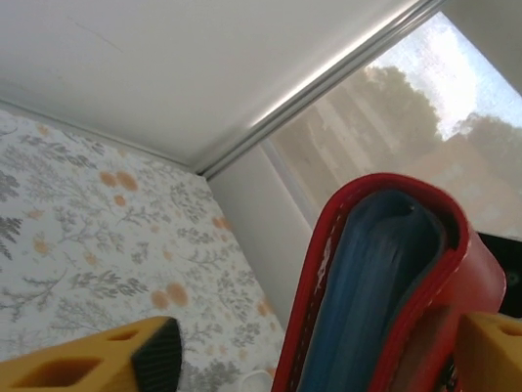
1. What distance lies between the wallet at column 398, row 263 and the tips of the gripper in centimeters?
2.6cm
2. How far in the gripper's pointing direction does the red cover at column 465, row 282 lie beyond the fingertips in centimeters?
0.8cm
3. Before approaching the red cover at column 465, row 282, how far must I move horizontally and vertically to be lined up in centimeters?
3.7cm right / 1.0cm up
